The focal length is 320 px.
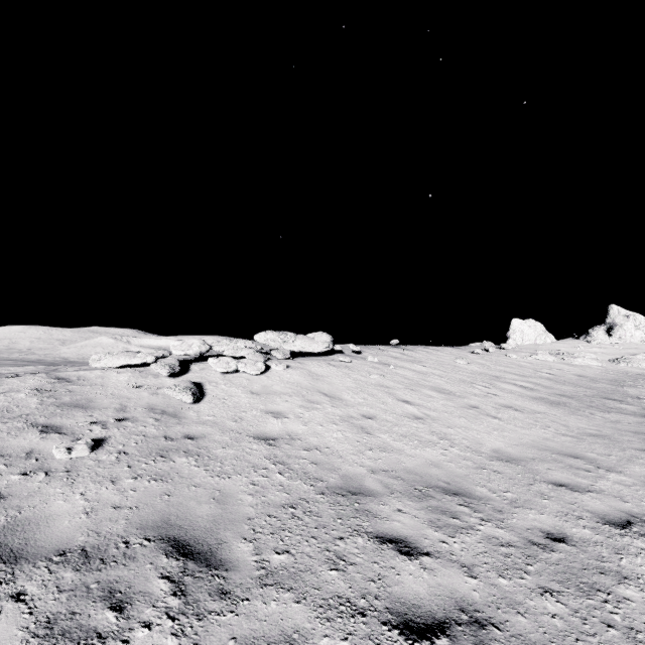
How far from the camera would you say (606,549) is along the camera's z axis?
13.9ft

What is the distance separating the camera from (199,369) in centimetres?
980

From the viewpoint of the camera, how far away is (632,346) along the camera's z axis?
69.1ft

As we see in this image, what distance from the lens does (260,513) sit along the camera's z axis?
4.11 m

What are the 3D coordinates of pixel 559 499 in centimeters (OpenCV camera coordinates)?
(398, 297, 541)

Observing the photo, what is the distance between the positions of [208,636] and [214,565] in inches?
27.8

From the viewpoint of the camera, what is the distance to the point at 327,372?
11.1m

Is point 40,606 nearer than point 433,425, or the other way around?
point 40,606

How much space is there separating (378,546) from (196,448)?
339 cm

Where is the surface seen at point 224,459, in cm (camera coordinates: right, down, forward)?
(-164, 228, 539)

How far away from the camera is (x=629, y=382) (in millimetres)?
14984

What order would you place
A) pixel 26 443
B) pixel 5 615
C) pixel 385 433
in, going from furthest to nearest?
1. pixel 385 433
2. pixel 26 443
3. pixel 5 615

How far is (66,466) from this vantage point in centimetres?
451

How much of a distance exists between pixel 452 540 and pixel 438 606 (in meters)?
1.16

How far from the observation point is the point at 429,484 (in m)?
5.53

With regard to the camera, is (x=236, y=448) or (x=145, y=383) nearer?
(x=236, y=448)

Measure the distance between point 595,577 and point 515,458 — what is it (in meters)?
3.53

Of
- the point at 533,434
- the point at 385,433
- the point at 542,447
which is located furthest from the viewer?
the point at 533,434

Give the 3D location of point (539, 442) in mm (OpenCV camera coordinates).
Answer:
(5472, 3034, 8125)

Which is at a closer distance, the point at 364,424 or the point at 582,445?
the point at 364,424

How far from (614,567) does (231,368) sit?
28.1 ft

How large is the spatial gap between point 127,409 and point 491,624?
6937 millimetres

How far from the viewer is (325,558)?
3.48 metres
